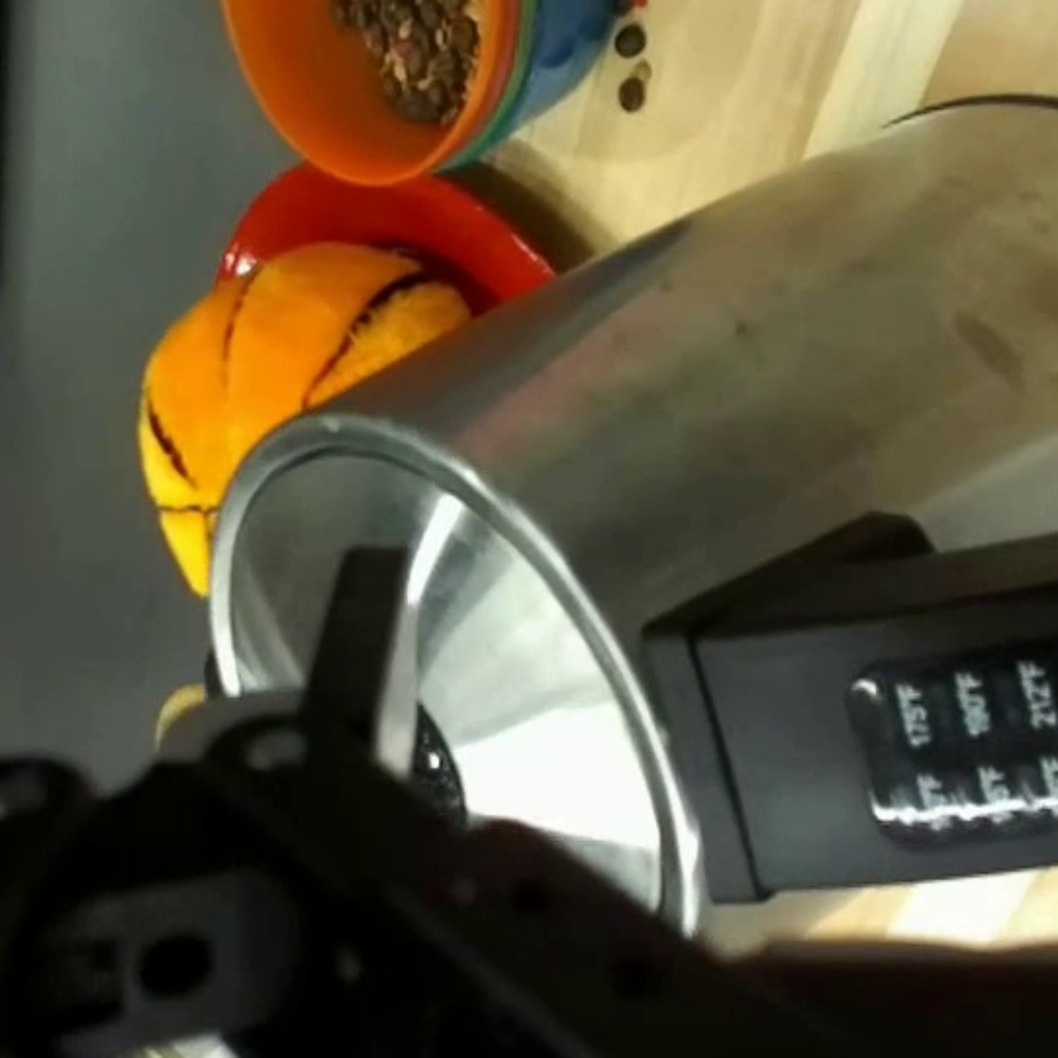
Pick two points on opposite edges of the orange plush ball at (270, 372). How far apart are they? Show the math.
Actual span ~ 12.1 cm
Endpoints: (153, 497), (387, 251)
Span in pixels = sqrt((387 - 153)**2 + (497 - 251)**2) = 340 px
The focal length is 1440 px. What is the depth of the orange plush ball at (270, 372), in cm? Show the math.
Distance = focal length * actual span / span in pixels = 1440 * 12.1 / 340 = 51.2 cm
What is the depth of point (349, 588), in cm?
14.3
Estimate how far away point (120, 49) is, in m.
2.673
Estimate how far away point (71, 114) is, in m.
2.883
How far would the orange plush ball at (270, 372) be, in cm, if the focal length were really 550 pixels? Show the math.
Distance = focal length * actual span / span in pixels = 550 * 12.1 / 340 = 19.6 cm
